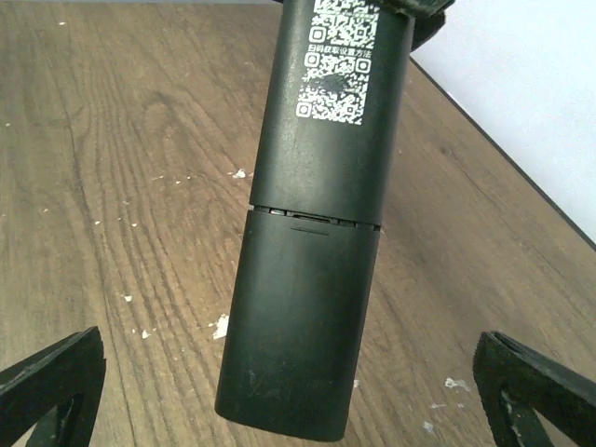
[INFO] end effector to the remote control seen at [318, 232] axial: 0.7 inches
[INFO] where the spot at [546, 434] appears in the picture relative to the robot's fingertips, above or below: below
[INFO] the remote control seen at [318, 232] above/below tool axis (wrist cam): up: 1.0 inches
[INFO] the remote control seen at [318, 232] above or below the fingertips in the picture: above
